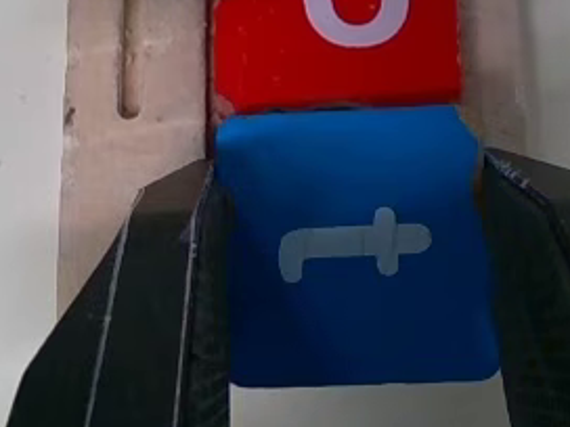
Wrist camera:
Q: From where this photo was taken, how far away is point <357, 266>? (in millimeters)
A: 95 mm
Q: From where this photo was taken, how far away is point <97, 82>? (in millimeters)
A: 114 mm
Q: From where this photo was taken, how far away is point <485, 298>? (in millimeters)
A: 95 mm
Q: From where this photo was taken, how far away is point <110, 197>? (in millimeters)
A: 112 mm
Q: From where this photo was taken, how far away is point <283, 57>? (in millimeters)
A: 102 mm
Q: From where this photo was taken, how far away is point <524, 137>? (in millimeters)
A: 113 mm
